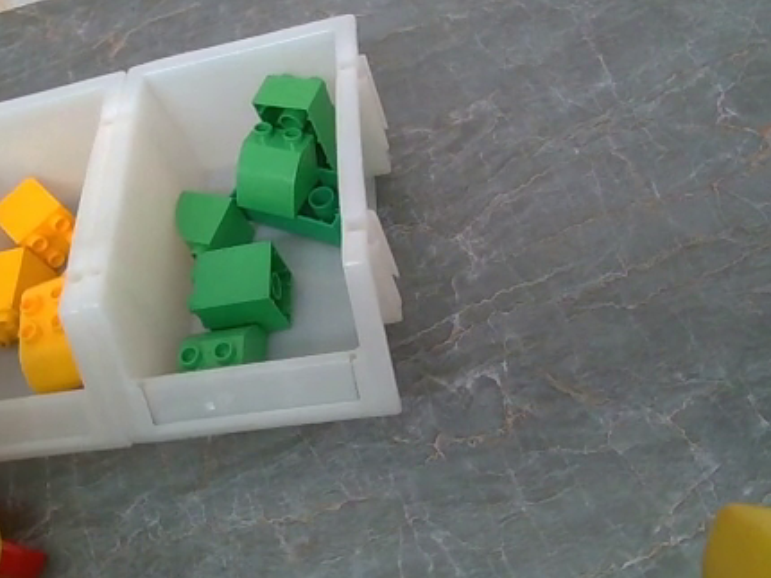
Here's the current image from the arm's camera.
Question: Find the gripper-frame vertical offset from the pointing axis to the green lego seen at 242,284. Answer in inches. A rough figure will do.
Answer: 3 in down

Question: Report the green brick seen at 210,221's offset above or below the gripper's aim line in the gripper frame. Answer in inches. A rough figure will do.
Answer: 2 in down

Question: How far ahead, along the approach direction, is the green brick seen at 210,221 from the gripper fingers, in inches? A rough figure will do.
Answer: 10 in

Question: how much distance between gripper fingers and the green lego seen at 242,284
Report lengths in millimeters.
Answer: 234 mm

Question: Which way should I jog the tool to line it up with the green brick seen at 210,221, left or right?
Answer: left

